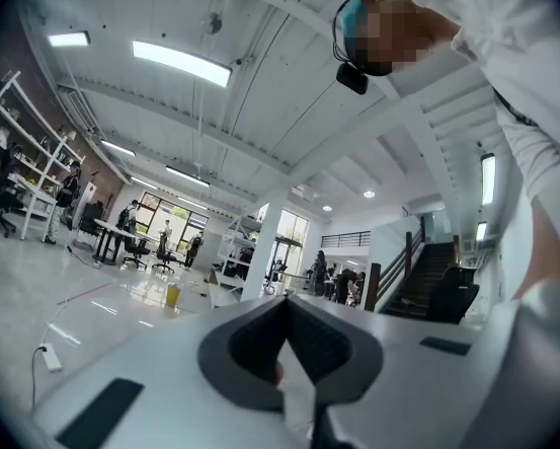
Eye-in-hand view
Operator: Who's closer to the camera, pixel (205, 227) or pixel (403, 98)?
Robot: Pixel (403, 98).
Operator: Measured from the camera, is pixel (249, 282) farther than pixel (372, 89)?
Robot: Yes.
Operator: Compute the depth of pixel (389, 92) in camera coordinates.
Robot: 0.88 m.
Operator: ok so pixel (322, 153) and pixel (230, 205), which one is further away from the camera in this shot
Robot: Pixel (230, 205).
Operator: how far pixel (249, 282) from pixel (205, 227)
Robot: 3.54 m.
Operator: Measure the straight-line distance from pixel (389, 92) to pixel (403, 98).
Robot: 0.14 m.
